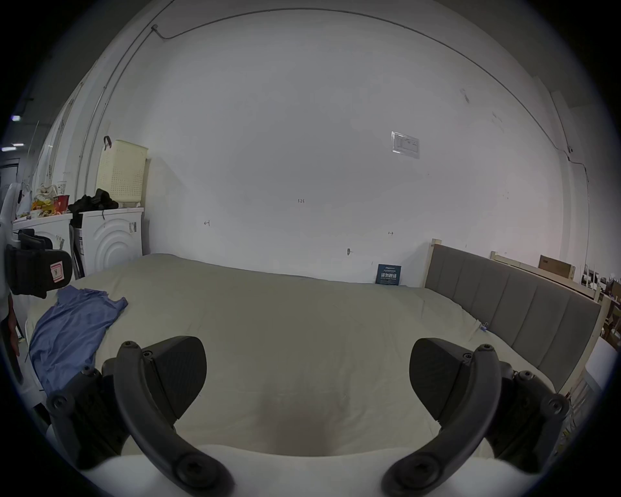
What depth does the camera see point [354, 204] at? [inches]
43.9
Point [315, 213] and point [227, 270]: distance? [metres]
0.648
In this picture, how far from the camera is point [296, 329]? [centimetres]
56.3
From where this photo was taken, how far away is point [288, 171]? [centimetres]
108.2
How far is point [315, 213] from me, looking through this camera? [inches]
44.3
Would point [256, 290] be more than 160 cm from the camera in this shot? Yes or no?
No.
